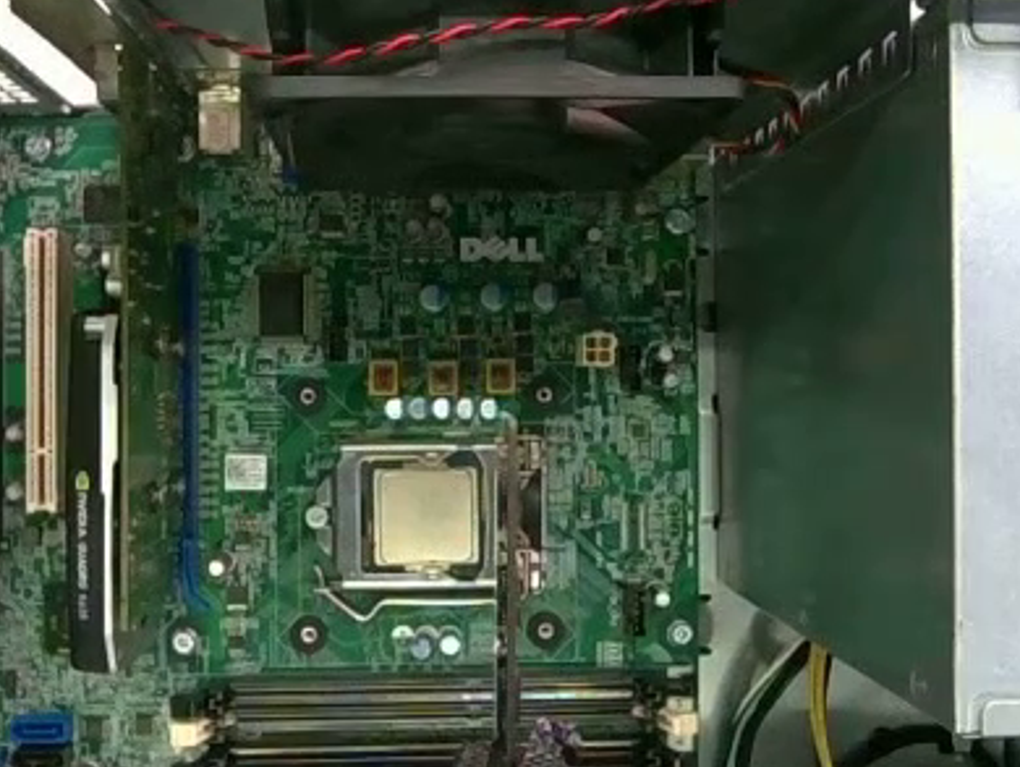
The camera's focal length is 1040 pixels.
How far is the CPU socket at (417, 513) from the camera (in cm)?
32.5
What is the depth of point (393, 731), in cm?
32.7
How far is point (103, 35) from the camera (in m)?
0.251
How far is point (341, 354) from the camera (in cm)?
33.0
